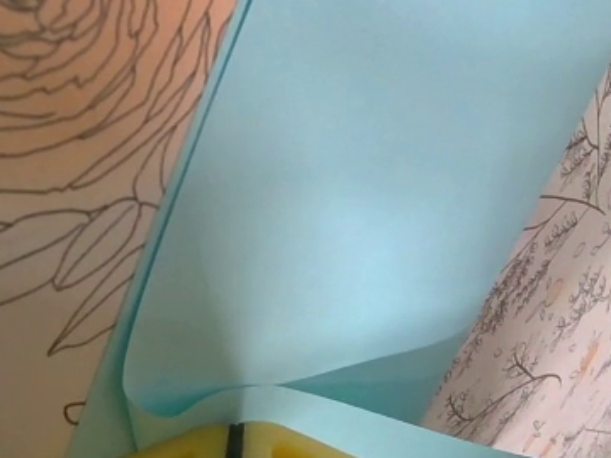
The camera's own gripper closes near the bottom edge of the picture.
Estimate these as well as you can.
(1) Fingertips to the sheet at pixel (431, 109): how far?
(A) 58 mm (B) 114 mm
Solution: A
